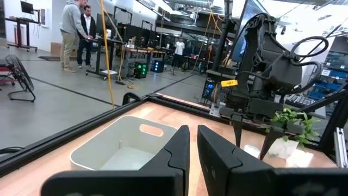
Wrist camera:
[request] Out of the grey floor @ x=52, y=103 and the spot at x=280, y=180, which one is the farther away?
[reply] The grey floor @ x=52, y=103 is deeper.
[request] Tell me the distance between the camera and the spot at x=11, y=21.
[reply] 4.866 m from the camera.
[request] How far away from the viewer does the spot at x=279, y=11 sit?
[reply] Its depth is about 4.632 m.
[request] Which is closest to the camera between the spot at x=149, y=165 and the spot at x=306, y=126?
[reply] The spot at x=149, y=165.
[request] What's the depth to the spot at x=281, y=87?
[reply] Estimated at 0.361 m.
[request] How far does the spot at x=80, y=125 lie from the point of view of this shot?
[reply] 0.456 m.
